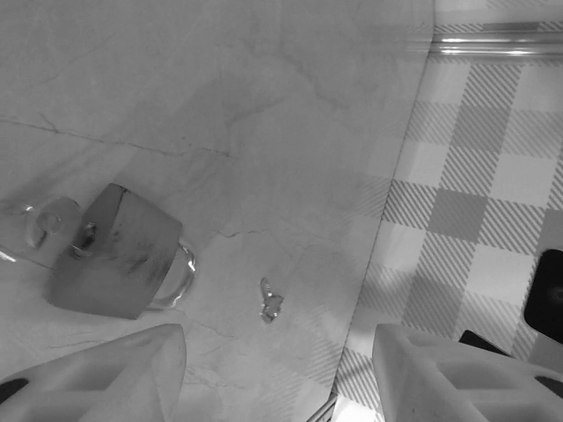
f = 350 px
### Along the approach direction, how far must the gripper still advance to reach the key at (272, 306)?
About 16.7 centimetres.

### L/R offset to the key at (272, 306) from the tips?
Maybe 0.4 centimetres left.

